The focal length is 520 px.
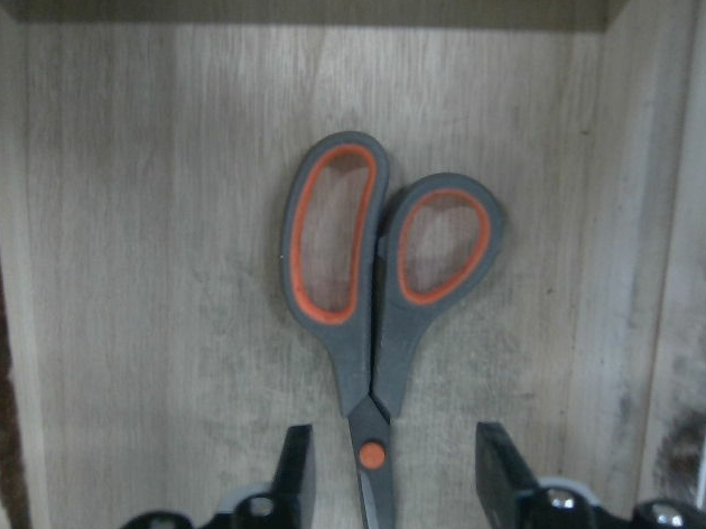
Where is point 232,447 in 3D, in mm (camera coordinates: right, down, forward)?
(-48, 73, 208)

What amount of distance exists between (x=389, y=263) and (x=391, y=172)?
34 mm

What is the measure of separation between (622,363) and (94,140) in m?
0.198

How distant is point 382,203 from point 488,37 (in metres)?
0.068

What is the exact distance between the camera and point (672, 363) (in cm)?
15.2

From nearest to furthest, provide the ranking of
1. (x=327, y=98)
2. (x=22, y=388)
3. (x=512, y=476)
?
1. (x=512, y=476)
2. (x=327, y=98)
3. (x=22, y=388)

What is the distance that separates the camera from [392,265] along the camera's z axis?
18.7 cm

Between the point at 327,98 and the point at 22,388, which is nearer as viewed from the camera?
the point at 327,98

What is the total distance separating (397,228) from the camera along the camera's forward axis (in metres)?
0.186

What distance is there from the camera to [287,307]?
192mm

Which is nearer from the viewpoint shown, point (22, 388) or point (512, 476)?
point (512, 476)

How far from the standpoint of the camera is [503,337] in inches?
7.84

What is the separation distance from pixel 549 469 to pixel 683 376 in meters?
0.077

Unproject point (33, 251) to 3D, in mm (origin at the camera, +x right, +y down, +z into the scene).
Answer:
(-122, -5, 199)

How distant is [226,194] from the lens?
7.61 inches

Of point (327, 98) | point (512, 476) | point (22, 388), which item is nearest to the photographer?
point (512, 476)

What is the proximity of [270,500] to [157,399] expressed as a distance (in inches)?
4.34

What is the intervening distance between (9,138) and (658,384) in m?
0.237

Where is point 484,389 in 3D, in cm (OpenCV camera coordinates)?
(5.1, 4.9, 20.2)

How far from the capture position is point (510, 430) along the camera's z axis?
204 mm

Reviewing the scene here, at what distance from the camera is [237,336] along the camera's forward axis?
0.660 ft

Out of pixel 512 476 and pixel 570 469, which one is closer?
pixel 512 476

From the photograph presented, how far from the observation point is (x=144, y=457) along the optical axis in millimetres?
210
